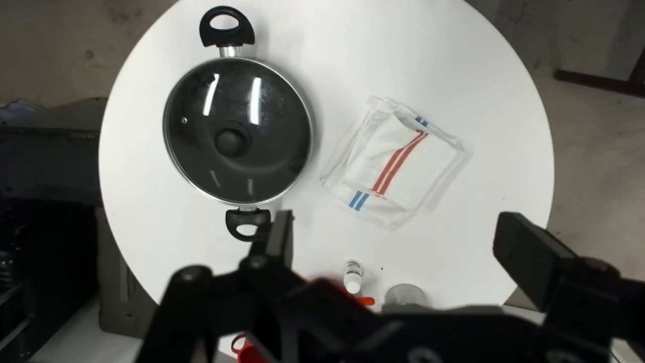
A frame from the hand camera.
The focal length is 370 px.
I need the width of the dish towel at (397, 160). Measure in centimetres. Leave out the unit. 22.0
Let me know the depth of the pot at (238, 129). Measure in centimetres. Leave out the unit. 55.3
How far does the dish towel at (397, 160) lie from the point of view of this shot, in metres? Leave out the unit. 0.659
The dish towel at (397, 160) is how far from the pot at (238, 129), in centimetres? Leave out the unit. 28.2
